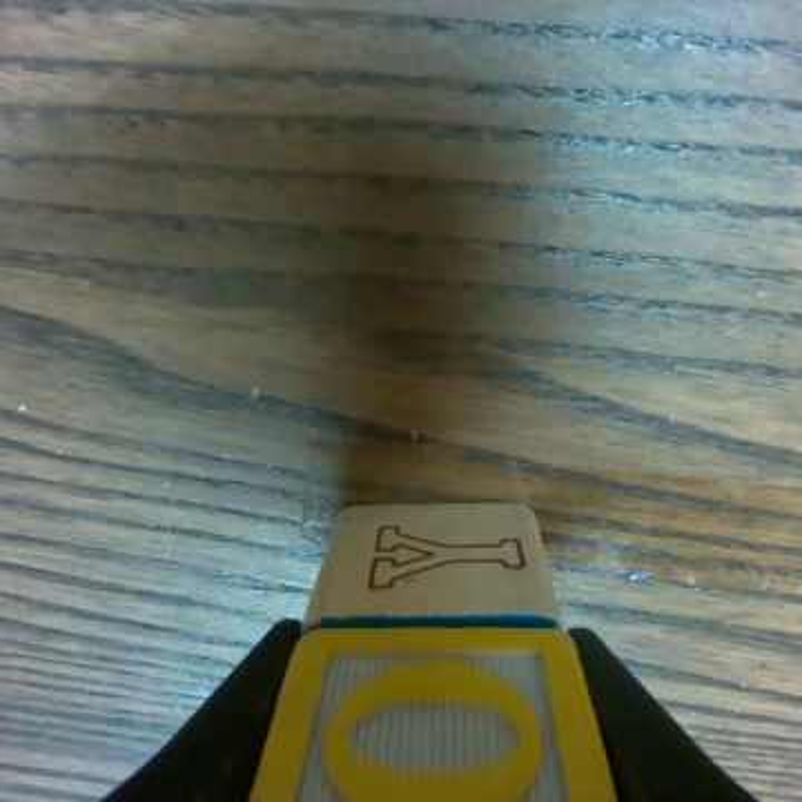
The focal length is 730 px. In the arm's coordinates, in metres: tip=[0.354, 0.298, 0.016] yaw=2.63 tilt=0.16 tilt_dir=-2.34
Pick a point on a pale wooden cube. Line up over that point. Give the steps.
Pale wooden cube: at (431, 564)
Spot straight below the gripper: (451, 582)
Error right in the image ~ -0.004 m
Error up in the image ~ 0.015 m
Image right, in the arm's axes = (cos(yaw), sin(yaw)) = (cos(2.63), sin(2.63)) = (-0.872, 0.490)
Image up, in the arm's axes = (-sin(yaw), cos(yaw)) = (-0.490, -0.872)
Move = error right * image right + error up * image up = -0.004 * (-0.872, 0.490) + 0.015 * (-0.490, -0.872) = (-0.004, -0.015) m
Goal = tip + move = (0.354, 0.298) + (-0.004, -0.015) = (0.350, 0.283) m
Distance to move = sqrt((-0.004)**2 + (-0.015)**2) = 0.016 m
Lined up before moving (within 0.02 m)? 0.016 < 0.02, so yes
